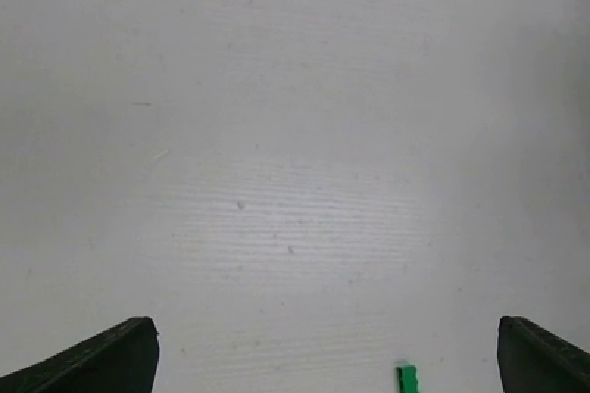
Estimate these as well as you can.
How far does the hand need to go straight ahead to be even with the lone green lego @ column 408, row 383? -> 0.10 meters.
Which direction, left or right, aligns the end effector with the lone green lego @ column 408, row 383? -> Right.
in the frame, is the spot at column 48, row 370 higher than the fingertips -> No.
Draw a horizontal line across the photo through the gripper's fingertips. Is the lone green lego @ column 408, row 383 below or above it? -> Below.
